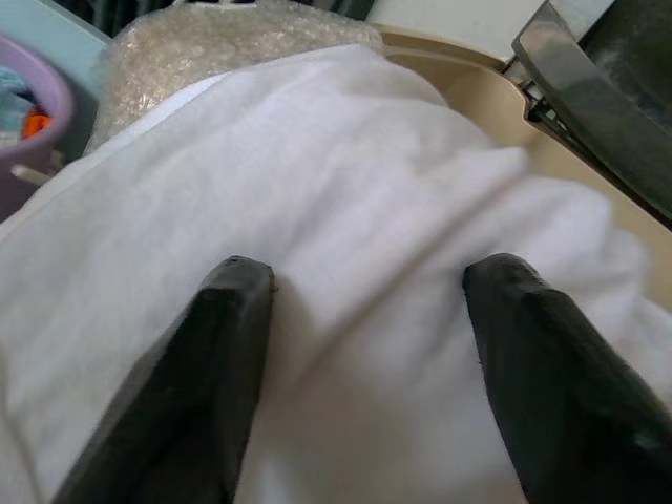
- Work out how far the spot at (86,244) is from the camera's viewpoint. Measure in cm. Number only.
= 10.7
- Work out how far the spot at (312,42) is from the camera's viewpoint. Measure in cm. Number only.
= 21.4
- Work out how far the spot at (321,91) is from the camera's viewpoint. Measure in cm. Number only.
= 13.0
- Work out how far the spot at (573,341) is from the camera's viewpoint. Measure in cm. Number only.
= 6.5
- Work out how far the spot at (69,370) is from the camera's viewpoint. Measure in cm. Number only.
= 9.2
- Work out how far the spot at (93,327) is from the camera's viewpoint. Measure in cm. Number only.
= 9.6
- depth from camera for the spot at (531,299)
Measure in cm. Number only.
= 7.4
